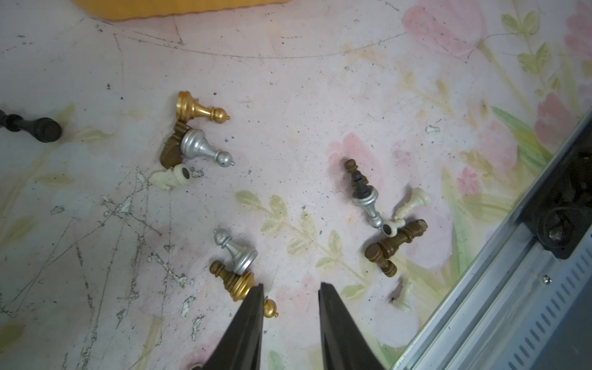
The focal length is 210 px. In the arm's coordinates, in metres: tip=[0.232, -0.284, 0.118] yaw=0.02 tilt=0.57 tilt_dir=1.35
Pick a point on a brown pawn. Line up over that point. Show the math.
Brown pawn: pixel (375, 253)
Going straight down, the gripper lands at: (276, 247)
Error right in the picture ≈ 0.094 m
Error up in the picture ≈ -0.007 m
Picture right, in the arm's axes = (cos(yaw), sin(yaw)) = (cos(0.02), sin(0.02)) = (1.000, 0.020)
Picture up, in the arm's axes = (-sin(yaw), cos(yaw)) = (-0.020, 1.000)
Move = error right × picture right + error up × picture up = 0.094 × (1.000, 0.020) + (-0.007) × (-0.020, 1.000) = (0.094, -0.005) m
New position = tip + move = (0.232, -0.284) + (0.094, -0.005) = (0.326, -0.289) m
Length of the move = √(0.094² + (-0.005)²) = 0.094 m
Lined up already (within 0.02 m)? 0.094 ≥ 0.02, so no
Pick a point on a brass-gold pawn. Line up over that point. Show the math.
Brass-gold pawn: pixel (190, 109)
Going straight down, the gripper lands at: (276, 247)
Error right in the picture ≈ -0.073 m
Error up in the picture ≈ 0.111 m
Picture right, in the arm's axes = (cos(yaw), sin(yaw)) = (cos(0.02), sin(0.02)) = (1.000, 0.020)
Picture up, in the arm's axes = (-sin(yaw), cos(yaw)) = (-0.020, 1.000)
Move = error right × picture right + error up × picture up = -0.073 × (1.000, 0.020) + 0.111 × (-0.020, 1.000) = (-0.075, 0.110) m
New position = tip + move = (0.232, -0.284) + (-0.075, 0.110) = (0.157, -0.174) m
Length of the move = √((-0.075)² + 0.110²) = 0.133 m
Lined up already (within 0.02 m)? 0.133 ≥ 0.02, so no
